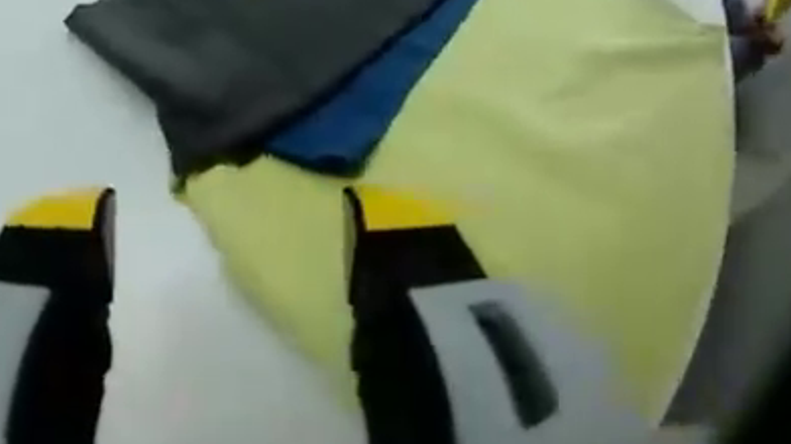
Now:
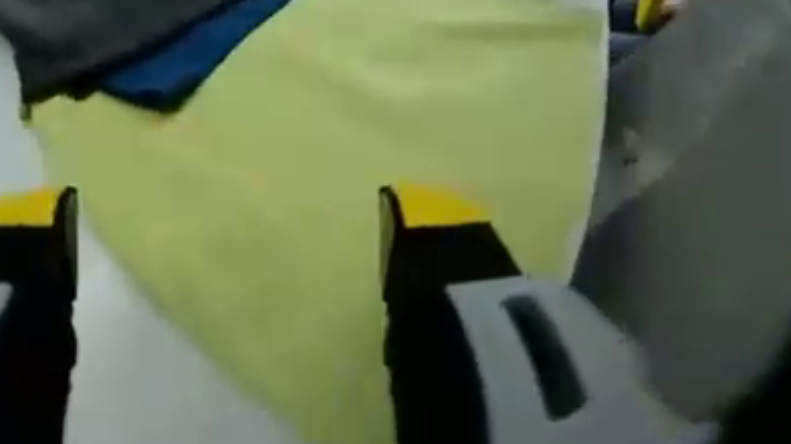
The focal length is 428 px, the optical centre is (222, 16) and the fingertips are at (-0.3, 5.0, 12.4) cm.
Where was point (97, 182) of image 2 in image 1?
[275, 264]
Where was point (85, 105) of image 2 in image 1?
[251, 173]
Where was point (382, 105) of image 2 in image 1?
[558, 155]
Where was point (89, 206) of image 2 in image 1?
[255, 285]
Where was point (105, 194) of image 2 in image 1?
[288, 282]
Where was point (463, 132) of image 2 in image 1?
[632, 176]
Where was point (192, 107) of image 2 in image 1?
[375, 171]
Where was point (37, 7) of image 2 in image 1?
[173, 50]
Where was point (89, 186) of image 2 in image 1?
[264, 267]
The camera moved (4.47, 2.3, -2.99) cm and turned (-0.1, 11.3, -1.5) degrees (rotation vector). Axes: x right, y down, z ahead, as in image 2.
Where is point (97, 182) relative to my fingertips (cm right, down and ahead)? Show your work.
Match in image 1: (275, 264)
Lens distortion: too large to triangulate
Depth by eye ≈ 17.3 cm
Right of the camera ≈ -5.5 cm
Down from the camera ≈ 7.3 cm
Offset = (right, down, depth) - fingertips = (-5.5, 7.3, 17.3) - (-0.3, 5.0, 12.4) = (-5.2, 2.3, 4.9) cm
Is that point where the fingertips would close? no
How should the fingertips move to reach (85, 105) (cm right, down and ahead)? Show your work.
Match in image 1: (251, 173)
Lens distortion: too large to triangulate
Depth by eye ≈ 20.5 cm
Right of the camera ≈ -6.9 cm
Down from the camera ≈ 4.5 cm
Offset = (right, down, depth) - fingertips = (-6.9, 4.5, 20.5) - (-0.3, 5.0, 12.4) = (-6.6, -0.5, 8.1) cm
Is that point where the fingertips would close? no
